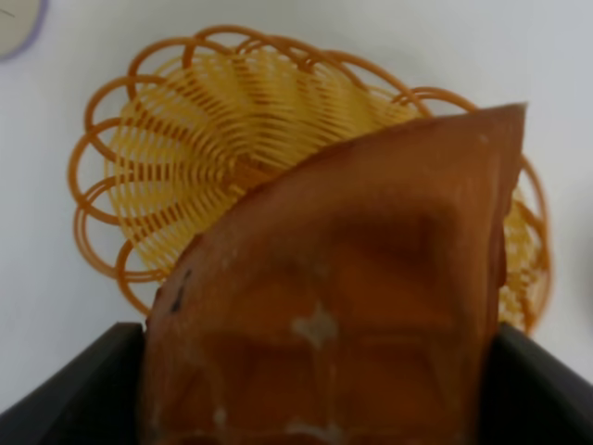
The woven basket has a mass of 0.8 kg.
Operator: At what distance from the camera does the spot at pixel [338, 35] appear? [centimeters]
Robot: Maybe 25.2 centimeters.
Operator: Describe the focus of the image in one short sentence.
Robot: The image is blurry, especially the large item in the foreground.
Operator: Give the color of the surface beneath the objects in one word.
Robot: White
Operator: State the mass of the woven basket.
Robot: 0.8 kg
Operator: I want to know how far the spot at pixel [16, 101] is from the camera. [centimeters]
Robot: About 28.5 centimeters.
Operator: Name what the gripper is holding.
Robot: A glossy brown bread-like item
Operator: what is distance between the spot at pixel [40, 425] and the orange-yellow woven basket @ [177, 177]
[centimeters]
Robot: Around 17.3 centimeters, point to point.
